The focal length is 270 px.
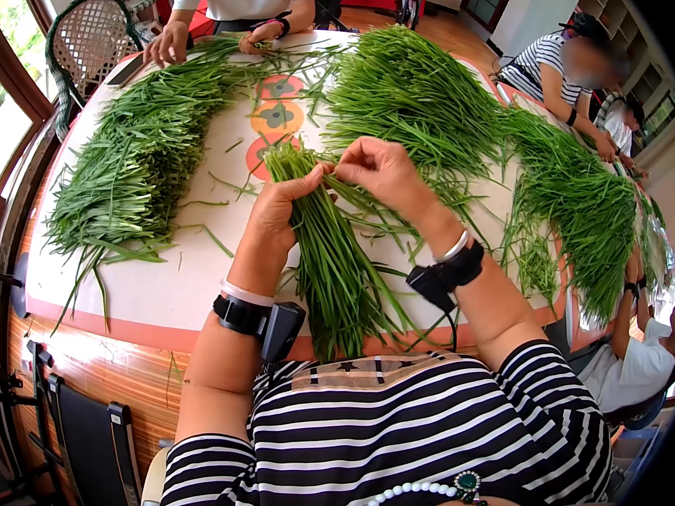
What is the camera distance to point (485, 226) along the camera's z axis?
0.426 metres

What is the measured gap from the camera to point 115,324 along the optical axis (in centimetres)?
28.7

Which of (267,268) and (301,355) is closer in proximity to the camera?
(267,268)

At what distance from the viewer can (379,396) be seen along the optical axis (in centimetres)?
23.5

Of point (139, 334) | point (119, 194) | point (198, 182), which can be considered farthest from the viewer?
point (198, 182)

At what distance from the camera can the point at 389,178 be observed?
0.918 feet

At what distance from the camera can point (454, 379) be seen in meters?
0.230

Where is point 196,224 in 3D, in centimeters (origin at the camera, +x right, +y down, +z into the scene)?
(-20.7, -4.2, 35.0)

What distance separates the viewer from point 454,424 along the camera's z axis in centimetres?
17.9

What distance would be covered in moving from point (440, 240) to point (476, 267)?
0.056m

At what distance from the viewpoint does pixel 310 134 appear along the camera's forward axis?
16.56 inches

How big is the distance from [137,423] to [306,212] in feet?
4.032

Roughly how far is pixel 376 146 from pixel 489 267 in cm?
19.6

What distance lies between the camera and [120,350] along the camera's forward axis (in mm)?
852

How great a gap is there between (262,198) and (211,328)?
159mm

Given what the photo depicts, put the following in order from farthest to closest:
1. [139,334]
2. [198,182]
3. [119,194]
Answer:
[198,182]
[139,334]
[119,194]

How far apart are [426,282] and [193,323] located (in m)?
0.308

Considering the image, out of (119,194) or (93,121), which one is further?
(93,121)

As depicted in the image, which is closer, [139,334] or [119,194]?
[119,194]

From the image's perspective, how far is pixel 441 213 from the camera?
0.910 feet

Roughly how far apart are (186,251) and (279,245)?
15.5 centimetres

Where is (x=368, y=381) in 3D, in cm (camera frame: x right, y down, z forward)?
(3.6, 14.0, 26.4)

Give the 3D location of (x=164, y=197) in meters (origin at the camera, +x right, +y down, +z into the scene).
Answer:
(-0.257, -0.083, 0.330)
